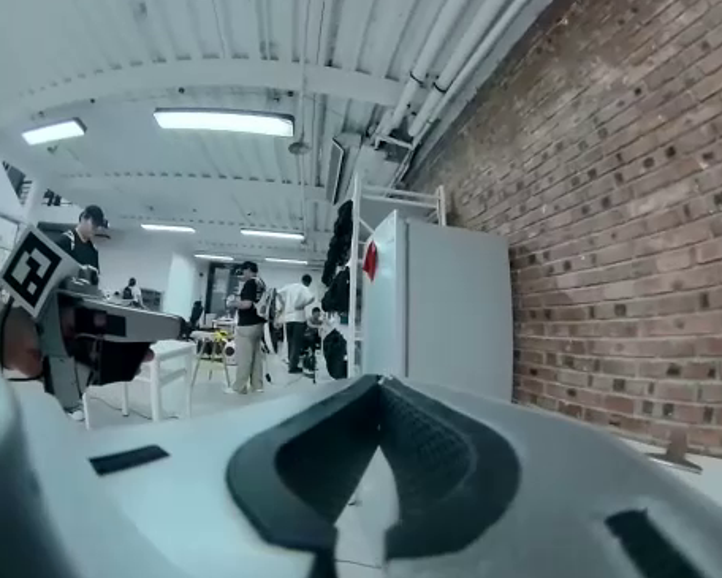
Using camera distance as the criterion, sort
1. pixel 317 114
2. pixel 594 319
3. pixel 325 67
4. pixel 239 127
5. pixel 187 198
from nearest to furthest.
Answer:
pixel 594 319 < pixel 325 67 < pixel 239 127 < pixel 317 114 < pixel 187 198

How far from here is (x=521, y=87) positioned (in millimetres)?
781

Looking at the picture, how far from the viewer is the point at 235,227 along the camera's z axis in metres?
4.11

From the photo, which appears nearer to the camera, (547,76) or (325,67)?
(547,76)

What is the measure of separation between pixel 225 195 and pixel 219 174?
18.68 inches

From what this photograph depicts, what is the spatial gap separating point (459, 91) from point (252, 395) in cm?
378.0

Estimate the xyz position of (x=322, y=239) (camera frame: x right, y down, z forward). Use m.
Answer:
(-0.722, -0.895, 4.310)

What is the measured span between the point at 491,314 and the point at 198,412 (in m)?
2.76

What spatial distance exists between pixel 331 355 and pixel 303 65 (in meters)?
1.95

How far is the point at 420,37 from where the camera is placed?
1060mm

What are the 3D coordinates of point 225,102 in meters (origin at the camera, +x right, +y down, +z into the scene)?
(-1.297, -1.674, 1.663)

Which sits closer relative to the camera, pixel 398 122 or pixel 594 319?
pixel 594 319

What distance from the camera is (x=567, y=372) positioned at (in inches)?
26.92

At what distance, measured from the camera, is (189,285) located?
5212 millimetres

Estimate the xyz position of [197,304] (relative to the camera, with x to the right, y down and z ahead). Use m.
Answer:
(-3.998, 0.468, 5.309)

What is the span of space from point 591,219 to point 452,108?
1.39 meters

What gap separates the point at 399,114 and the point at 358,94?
0.38 metres

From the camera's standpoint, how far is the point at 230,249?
4.65 metres

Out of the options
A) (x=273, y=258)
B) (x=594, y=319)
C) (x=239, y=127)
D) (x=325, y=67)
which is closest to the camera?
(x=594, y=319)

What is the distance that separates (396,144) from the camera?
187.7 centimetres

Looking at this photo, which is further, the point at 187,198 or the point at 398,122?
the point at 187,198

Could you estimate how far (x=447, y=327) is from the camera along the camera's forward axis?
837mm

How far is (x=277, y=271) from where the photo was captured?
4897mm
